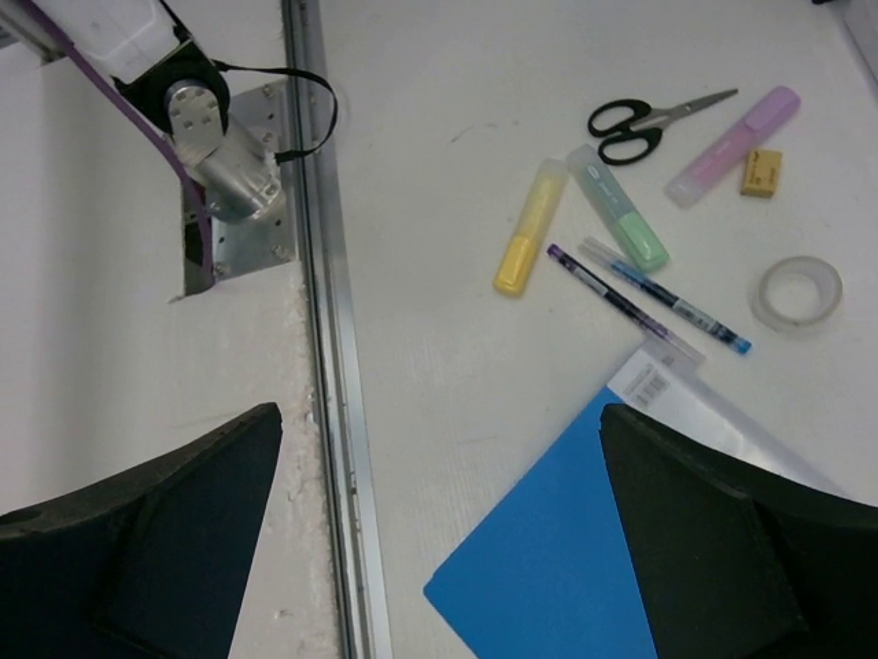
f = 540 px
Which side of the blue folder seen at (x=549, y=577), right or left from the camera's view, is farther from the rail seen at (x=329, y=412) for a hand to reach in? -> right
Which side of the blue folder seen at (x=549, y=577) needs a block so the rail seen at (x=329, y=412) can't slide sideways into it, right or left, from the camera's view? -> left
